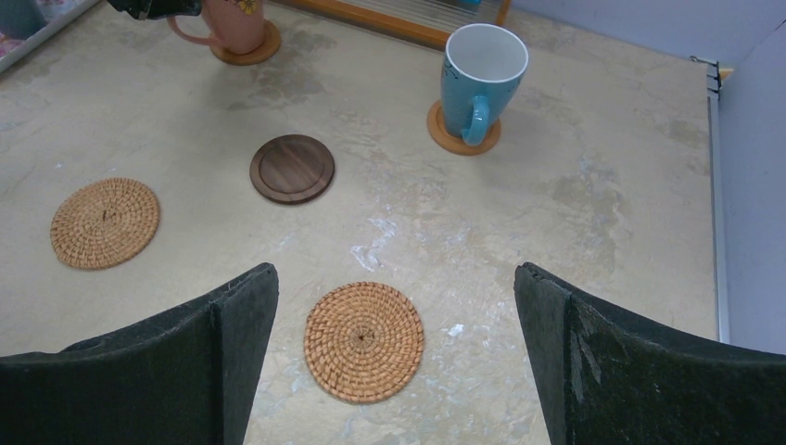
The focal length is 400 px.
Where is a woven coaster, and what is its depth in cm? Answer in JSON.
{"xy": [364, 328], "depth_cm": 36.4}
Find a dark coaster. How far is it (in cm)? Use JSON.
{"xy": [293, 164], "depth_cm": 43.6}
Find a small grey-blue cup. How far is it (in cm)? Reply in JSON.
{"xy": [487, 55], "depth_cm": 42.2}
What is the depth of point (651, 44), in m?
0.60
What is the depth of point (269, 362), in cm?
34.9
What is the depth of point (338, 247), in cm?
40.3
